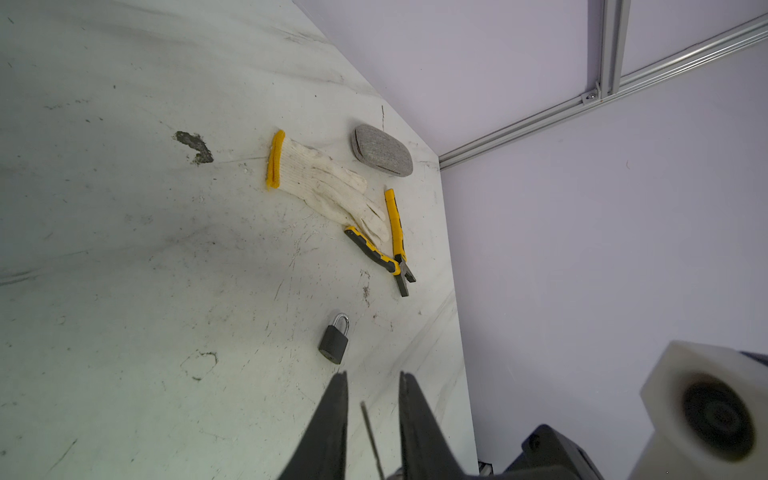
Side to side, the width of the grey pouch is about 64 millimeters.
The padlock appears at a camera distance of 303 millimeters.
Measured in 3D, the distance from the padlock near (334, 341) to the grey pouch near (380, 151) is 273 millimeters.
